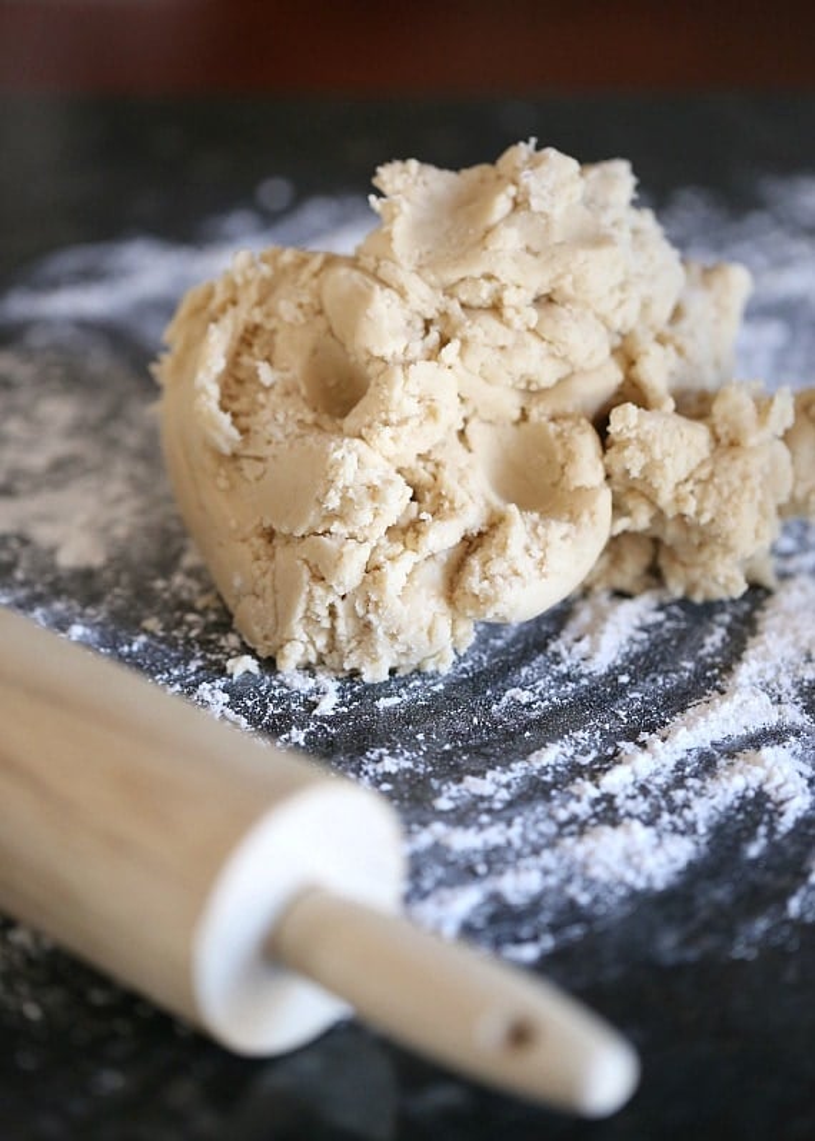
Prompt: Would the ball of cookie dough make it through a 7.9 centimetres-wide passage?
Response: no

